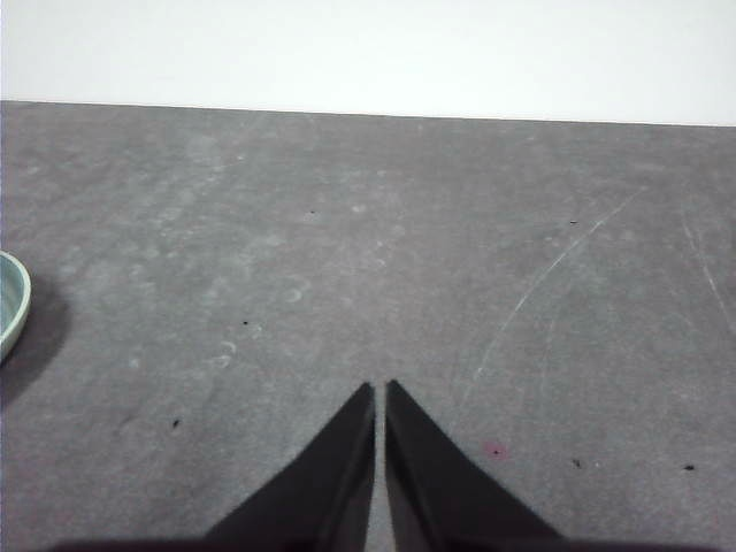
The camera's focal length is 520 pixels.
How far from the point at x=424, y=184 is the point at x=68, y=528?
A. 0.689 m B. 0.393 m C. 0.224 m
B
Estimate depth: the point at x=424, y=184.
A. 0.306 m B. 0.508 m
B
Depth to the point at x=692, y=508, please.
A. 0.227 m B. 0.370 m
A
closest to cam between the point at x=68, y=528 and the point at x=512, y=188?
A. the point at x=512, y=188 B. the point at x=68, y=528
B
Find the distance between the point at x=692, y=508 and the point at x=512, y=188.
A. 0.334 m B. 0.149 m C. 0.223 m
A
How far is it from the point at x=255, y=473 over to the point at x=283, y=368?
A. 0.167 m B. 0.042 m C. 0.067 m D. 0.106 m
C
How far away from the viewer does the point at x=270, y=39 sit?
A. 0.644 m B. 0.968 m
A
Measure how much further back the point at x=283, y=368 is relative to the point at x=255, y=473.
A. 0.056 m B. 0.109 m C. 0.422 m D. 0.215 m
A
